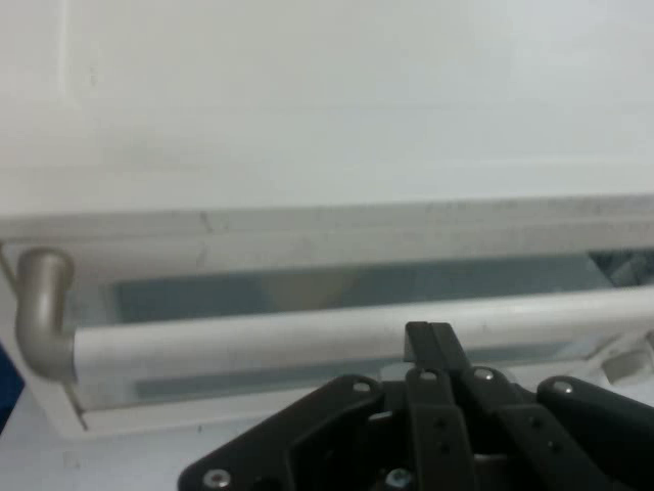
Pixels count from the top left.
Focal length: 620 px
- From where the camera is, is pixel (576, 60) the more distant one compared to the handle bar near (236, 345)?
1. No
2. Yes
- 2.
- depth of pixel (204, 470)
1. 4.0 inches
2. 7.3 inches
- 1.
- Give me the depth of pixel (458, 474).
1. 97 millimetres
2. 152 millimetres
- 1.
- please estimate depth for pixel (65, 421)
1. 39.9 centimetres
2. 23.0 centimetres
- 1.
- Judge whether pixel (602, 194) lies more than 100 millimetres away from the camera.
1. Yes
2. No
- 1.
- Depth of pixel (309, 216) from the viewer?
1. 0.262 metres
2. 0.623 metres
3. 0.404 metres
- 1.
